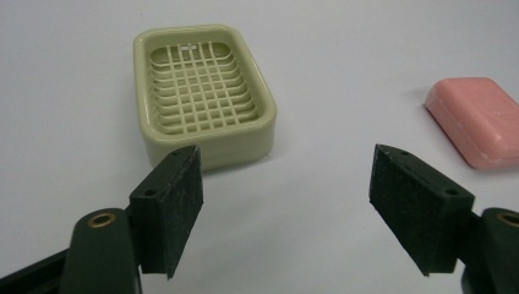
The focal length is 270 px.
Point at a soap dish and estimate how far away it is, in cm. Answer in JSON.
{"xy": [208, 104], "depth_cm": 19.2}
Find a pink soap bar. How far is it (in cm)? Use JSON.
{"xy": [473, 108], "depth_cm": 19.6}
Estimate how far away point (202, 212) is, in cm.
15.9
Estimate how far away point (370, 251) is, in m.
0.154
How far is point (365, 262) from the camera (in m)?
0.150
